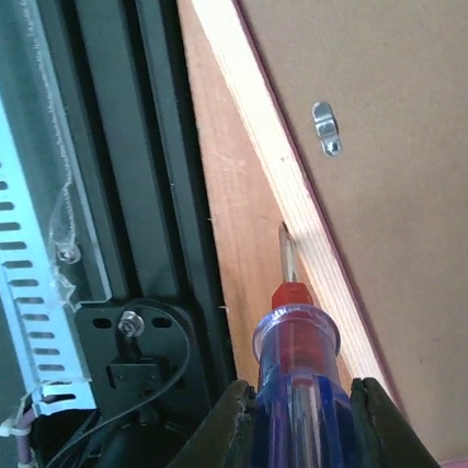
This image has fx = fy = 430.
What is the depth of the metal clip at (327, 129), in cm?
18.4
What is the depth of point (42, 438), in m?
0.275
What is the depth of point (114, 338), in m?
0.235
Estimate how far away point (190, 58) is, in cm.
19.0
